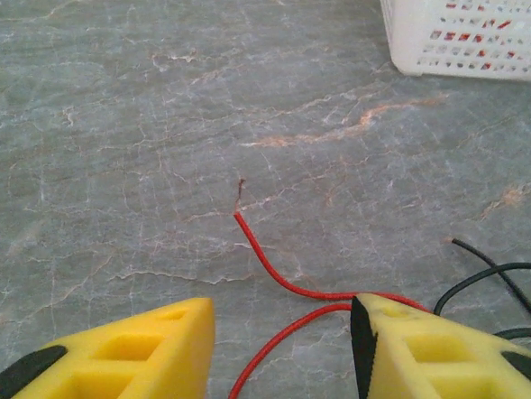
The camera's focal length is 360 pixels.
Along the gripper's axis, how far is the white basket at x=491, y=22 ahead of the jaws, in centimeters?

20.2

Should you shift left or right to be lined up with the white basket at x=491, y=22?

right

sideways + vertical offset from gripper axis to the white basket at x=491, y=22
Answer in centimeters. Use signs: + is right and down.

14.7, -6.6

